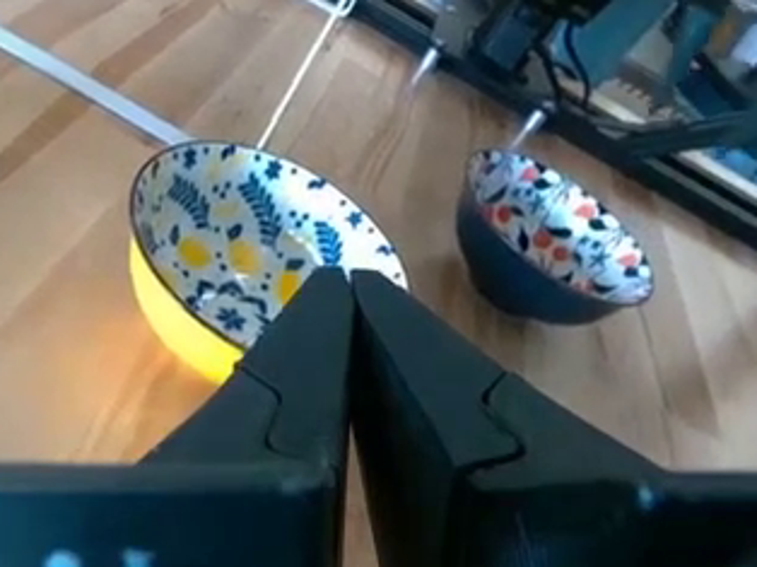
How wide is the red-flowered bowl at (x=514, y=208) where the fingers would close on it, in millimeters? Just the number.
103
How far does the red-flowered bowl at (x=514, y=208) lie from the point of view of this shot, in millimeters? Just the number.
472
